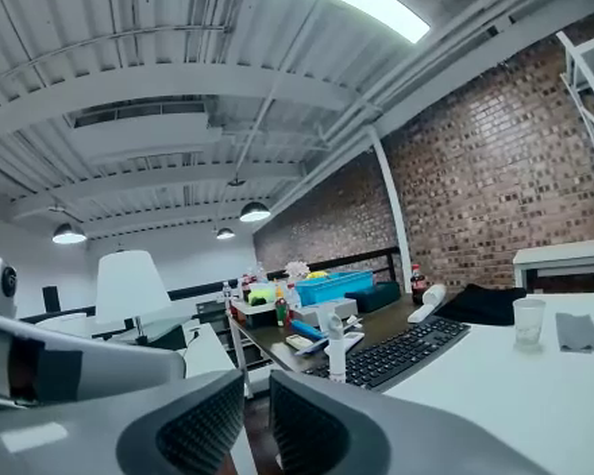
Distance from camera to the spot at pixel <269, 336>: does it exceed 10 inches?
yep
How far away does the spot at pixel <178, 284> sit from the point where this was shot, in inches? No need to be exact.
162 inches
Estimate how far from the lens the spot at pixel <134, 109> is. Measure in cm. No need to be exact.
147 centimetres
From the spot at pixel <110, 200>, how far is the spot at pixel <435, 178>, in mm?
5240 millimetres
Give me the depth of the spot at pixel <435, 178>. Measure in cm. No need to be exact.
211 centimetres
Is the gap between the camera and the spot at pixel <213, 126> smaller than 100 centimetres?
nope
